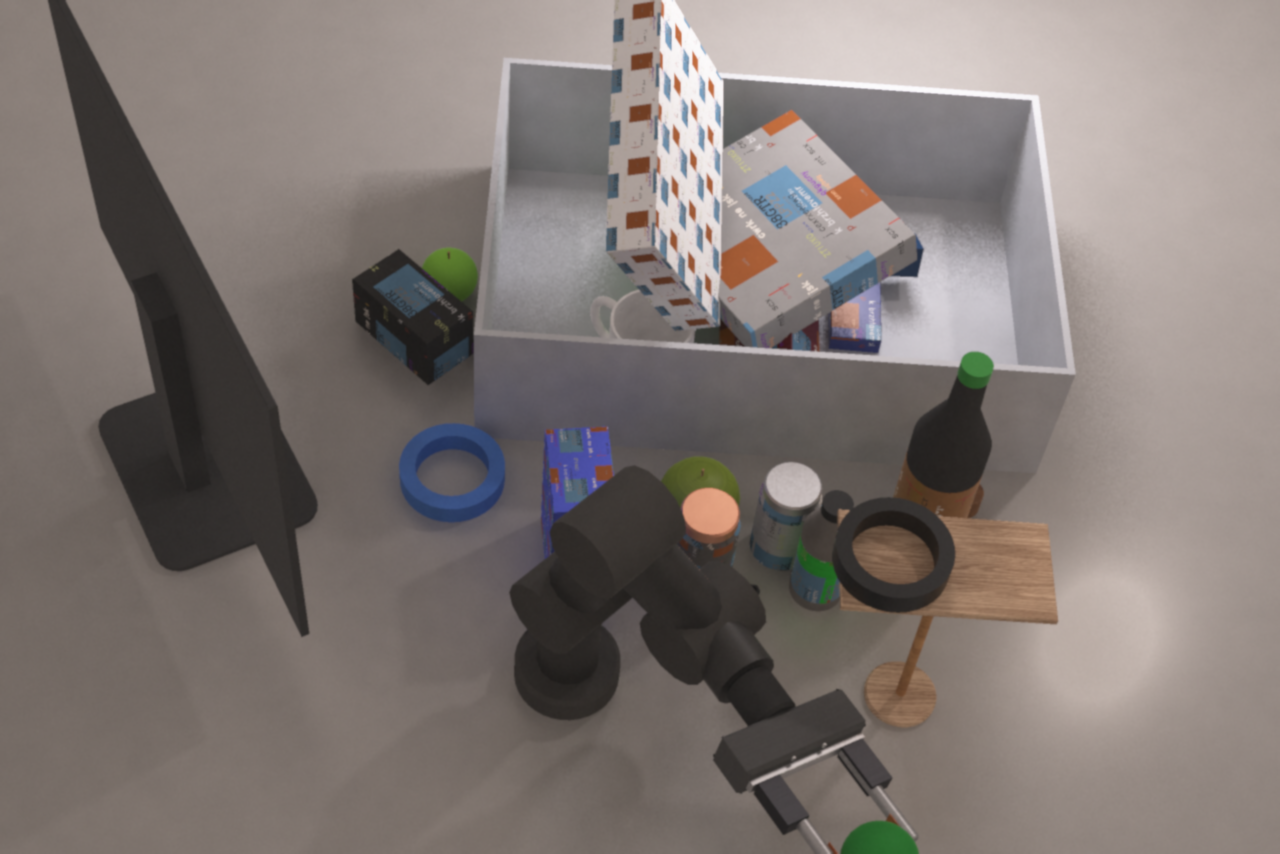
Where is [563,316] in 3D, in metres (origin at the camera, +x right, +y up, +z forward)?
(-0.085, 0.123, 2.132)

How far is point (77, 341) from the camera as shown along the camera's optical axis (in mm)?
2069

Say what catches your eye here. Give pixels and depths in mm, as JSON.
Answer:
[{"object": "box", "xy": [798, 233], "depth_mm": 2032}]

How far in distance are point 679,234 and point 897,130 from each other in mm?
425

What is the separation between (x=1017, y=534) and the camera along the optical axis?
1708 millimetres

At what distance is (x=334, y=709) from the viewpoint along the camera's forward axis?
182.6cm

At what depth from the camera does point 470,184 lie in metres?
2.247

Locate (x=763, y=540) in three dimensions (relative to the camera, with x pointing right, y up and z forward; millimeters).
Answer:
(124, -114, 1919)

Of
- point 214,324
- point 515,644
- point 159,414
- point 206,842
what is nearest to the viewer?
point 214,324

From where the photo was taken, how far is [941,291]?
2.191 metres

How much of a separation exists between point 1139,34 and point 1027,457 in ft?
2.452

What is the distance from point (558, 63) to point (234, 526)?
0.630m

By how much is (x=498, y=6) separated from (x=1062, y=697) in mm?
1138

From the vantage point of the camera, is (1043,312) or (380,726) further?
(1043,312)

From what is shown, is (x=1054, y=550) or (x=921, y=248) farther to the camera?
(x=921, y=248)

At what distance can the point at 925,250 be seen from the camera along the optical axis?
87.71 inches

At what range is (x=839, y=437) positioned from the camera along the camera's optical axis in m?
2.009

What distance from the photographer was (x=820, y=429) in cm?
199.9
